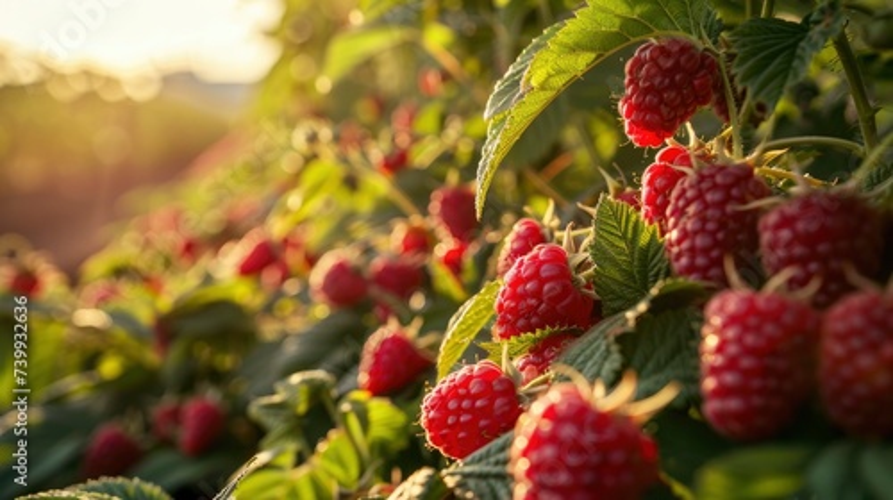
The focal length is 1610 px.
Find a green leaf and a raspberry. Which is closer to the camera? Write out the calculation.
Green leaf: at (624, 256), depth ≈ 30.4 cm
Raspberry: at (756, 361), depth ≈ 24.9 cm
Comparison: 24.9 < 30.4
Closer to the camera: raspberry
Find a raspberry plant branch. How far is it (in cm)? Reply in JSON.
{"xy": [858, 90], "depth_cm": 32.8}
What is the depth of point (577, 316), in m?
0.316
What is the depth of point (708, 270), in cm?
27.9
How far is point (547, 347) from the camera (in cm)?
31.5
